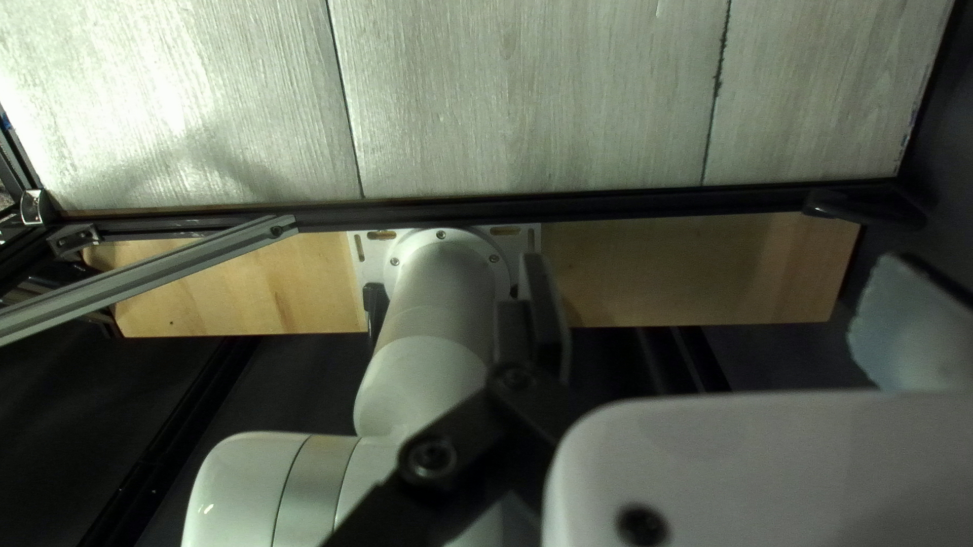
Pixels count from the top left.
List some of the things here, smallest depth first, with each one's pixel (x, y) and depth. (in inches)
1. wooden board: [817, 89]; 16.9 in
2. wooden board: [452, 97]; 17.8 in
3. wooden board: [156, 103]; 18.6 in
4. wooden board: [780, 267]; 20.2 in

